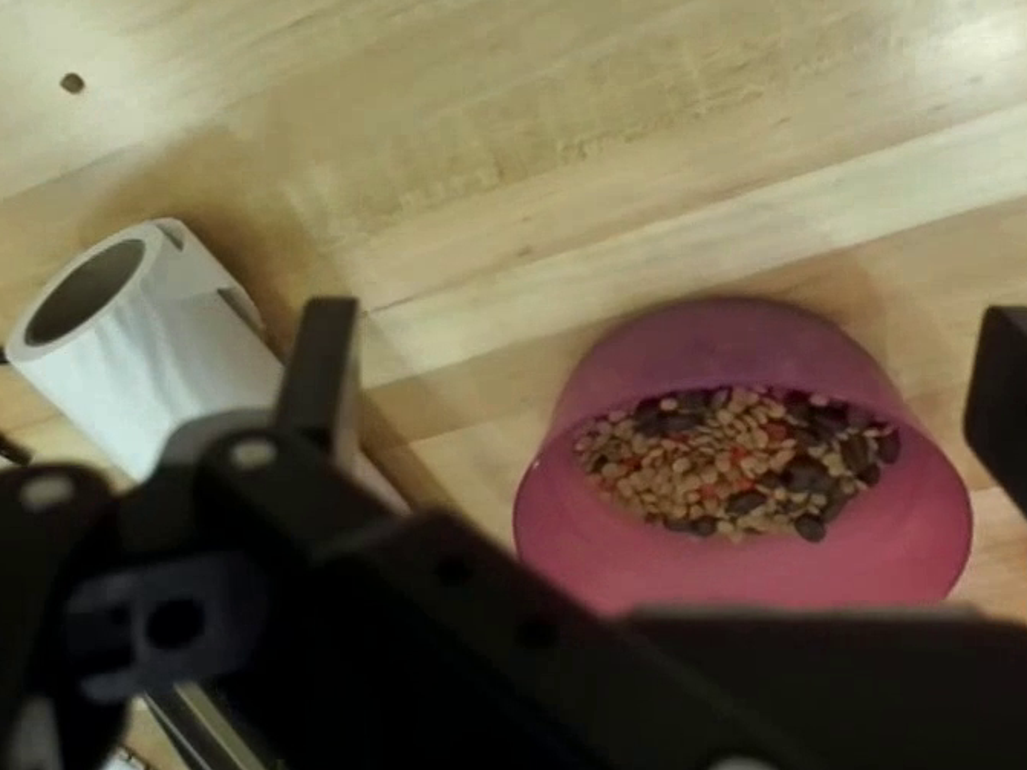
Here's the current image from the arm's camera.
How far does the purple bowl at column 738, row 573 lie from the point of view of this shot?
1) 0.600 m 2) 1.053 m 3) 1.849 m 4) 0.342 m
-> 4)
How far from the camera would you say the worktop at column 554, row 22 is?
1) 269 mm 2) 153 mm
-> 1)
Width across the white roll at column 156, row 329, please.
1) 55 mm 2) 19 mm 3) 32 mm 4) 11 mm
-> 1)
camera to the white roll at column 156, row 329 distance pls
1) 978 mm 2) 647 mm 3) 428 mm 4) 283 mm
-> 4)
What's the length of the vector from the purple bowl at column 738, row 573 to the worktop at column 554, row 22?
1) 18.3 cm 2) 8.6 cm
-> 1)
